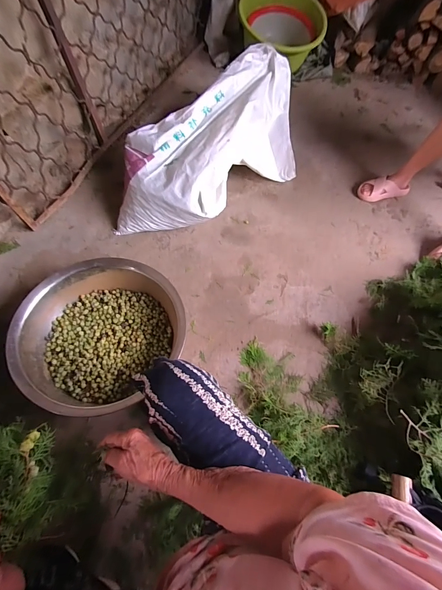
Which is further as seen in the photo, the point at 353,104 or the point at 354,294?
the point at 353,104

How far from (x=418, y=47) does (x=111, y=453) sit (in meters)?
2.241

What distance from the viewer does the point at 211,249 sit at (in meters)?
1.102

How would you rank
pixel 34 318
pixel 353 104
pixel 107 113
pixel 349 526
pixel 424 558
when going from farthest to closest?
pixel 353 104 → pixel 107 113 → pixel 34 318 → pixel 349 526 → pixel 424 558

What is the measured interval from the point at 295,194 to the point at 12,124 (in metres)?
1.045

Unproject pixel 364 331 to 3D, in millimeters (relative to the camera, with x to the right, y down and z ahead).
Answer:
(470, 125, 926)

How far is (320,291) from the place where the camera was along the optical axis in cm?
101.9

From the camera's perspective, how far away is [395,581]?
0.159 m

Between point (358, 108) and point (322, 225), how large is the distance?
83.4 centimetres

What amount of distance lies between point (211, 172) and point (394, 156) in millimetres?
891

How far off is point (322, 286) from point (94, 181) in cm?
99.7

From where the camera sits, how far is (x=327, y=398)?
2.717 feet

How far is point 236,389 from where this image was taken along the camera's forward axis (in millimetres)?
833

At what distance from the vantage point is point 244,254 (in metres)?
1.092

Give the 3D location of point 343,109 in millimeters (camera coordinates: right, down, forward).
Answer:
(627, -932, 1560)

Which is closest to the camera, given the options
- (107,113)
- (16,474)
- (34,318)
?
(16,474)

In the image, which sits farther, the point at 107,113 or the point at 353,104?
the point at 353,104

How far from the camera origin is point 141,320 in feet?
2.892

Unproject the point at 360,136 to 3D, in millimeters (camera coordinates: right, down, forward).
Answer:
(661, -737, 1427)

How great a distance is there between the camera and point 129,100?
1428 mm

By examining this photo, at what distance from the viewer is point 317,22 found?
5.030 ft

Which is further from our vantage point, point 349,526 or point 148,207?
point 148,207

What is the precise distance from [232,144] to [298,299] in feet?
1.883
